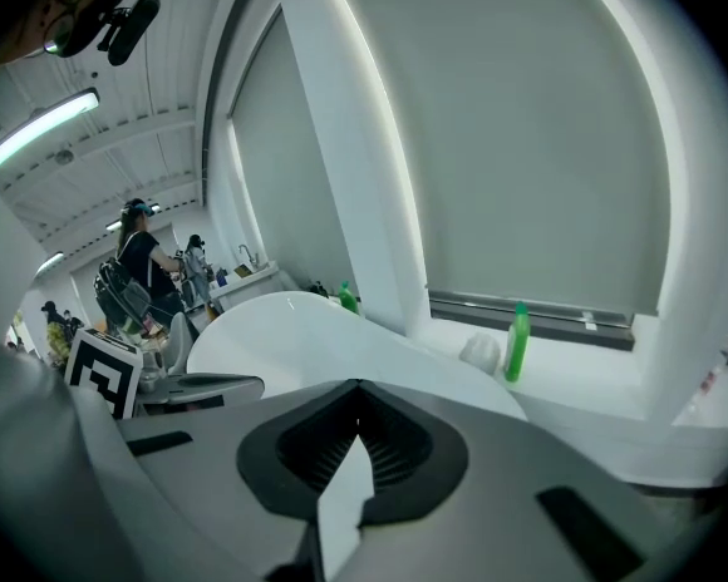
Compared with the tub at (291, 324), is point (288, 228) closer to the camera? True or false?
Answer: False
